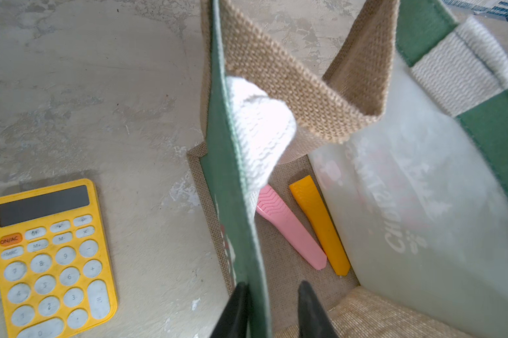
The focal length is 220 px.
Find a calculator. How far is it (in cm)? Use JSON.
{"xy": [53, 265], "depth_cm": 21.4}
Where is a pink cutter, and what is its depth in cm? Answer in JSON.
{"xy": [290, 227], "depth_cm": 28.8}
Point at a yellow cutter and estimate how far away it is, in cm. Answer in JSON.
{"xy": [321, 227], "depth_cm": 30.7}
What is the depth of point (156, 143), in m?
0.28
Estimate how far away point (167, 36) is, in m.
0.31
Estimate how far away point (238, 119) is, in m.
0.08
